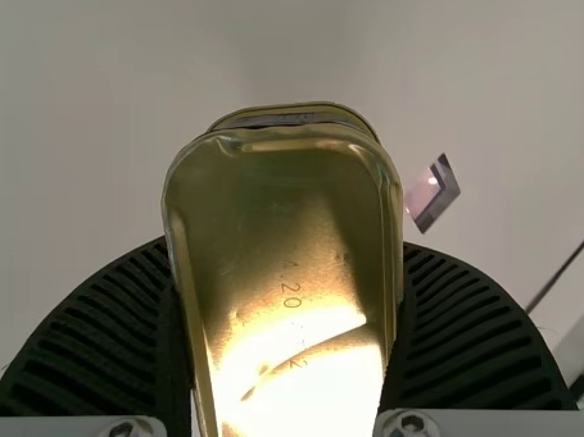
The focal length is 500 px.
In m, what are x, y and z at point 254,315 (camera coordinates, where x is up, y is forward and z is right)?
(-0.021, 0.107, -0.008)

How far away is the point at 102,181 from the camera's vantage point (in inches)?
9.50

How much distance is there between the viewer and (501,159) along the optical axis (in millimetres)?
447

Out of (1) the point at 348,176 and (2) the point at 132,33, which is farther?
(2) the point at 132,33

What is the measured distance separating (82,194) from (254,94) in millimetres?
97

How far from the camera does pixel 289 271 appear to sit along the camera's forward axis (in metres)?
0.104

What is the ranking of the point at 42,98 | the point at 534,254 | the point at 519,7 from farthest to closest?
1. the point at 534,254
2. the point at 519,7
3. the point at 42,98

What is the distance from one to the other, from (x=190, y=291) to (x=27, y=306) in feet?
0.599

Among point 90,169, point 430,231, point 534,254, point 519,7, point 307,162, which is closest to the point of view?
point 307,162

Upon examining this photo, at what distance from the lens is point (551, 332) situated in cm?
83.1

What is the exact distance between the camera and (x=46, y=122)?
216 mm

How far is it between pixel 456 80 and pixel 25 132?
0.275 meters

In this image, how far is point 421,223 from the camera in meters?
0.423

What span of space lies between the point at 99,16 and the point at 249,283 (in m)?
0.154

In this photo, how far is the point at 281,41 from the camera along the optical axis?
0.849ft

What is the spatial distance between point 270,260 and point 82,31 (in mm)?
153

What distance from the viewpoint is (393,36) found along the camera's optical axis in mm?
300

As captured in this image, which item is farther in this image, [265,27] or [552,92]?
[552,92]

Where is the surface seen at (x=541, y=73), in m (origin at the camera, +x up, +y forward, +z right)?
(0.124, 0.415, 0.213)

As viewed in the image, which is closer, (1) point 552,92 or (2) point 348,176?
(2) point 348,176

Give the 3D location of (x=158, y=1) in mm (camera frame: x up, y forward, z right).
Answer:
(90, 217, -55)

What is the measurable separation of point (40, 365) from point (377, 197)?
2.66 inches

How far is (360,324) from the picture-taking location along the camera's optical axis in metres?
0.106
